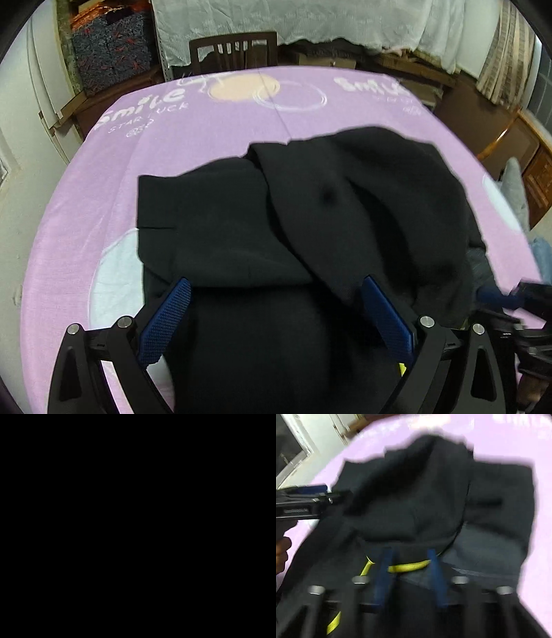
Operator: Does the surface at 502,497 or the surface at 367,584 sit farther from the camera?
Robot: The surface at 502,497
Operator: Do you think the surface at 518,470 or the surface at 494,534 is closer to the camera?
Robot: The surface at 494,534
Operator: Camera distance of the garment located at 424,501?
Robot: 0.169 m
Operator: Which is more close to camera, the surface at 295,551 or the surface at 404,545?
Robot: The surface at 404,545
